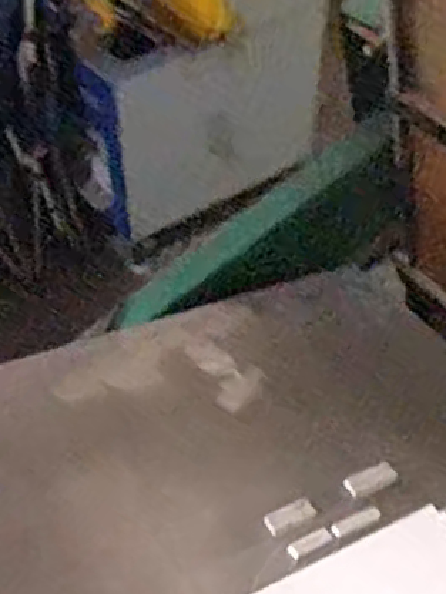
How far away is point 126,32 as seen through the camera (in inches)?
73.00

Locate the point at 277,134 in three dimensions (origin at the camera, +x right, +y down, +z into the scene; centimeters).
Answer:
(13.9, -42.4, 219.3)

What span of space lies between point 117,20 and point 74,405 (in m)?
1.194

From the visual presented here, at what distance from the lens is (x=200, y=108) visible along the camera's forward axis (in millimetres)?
2044

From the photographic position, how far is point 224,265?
1076 mm

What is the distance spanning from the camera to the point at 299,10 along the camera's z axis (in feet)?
6.391

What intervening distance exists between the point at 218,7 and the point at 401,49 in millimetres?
1028

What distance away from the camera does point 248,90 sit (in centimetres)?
205.6

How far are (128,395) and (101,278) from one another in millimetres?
1365

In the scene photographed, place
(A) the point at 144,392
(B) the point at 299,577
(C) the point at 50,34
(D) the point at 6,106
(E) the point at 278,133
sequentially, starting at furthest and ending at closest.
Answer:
(E) the point at 278,133
(D) the point at 6,106
(C) the point at 50,34
(A) the point at 144,392
(B) the point at 299,577

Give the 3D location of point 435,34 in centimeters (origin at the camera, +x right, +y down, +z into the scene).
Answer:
(22.7, -28.1, 92.6)

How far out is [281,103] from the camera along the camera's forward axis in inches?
84.09

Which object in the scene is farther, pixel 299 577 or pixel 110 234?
pixel 110 234

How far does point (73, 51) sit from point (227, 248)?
953 mm

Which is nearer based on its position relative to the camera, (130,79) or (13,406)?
(13,406)

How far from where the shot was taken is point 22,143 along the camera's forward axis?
1909 millimetres

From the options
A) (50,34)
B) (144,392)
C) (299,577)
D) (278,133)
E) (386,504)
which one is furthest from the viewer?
(278,133)

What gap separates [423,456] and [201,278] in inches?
14.50

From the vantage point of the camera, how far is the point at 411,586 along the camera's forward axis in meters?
0.738

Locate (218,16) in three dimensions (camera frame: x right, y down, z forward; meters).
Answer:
(-0.014, -0.637, 1.913)

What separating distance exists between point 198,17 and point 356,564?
1482 mm

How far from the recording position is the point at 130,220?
2175 millimetres
